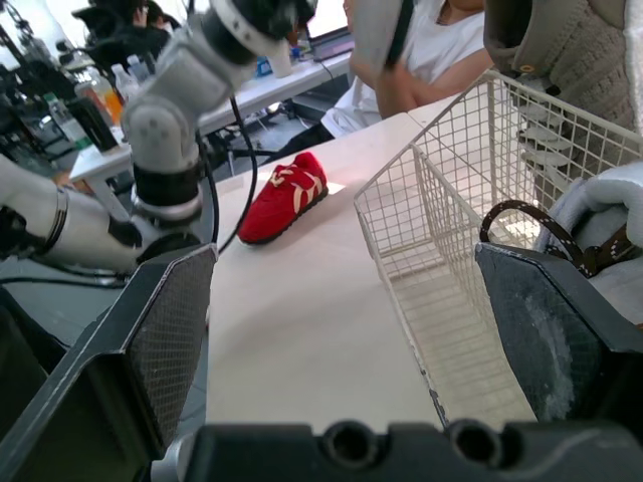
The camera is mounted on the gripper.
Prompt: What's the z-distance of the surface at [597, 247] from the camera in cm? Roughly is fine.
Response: Roughly 14 centimetres.

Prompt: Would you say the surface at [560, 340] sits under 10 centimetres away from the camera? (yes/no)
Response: Yes.

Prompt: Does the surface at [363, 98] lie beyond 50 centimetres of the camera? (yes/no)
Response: Yes.

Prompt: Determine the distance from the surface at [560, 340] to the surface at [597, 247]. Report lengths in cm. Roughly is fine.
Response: Roughly 9 centimetres.

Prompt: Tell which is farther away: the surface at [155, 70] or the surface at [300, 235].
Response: The surface at [300, 235].

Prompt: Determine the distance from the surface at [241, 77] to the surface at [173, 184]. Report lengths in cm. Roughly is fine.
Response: Roughly 11 centimetres.

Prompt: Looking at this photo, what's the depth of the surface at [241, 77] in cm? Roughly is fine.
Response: Roughly 33 centimetres.

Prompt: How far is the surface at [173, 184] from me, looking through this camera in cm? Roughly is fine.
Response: Roughly 36 centimetres.

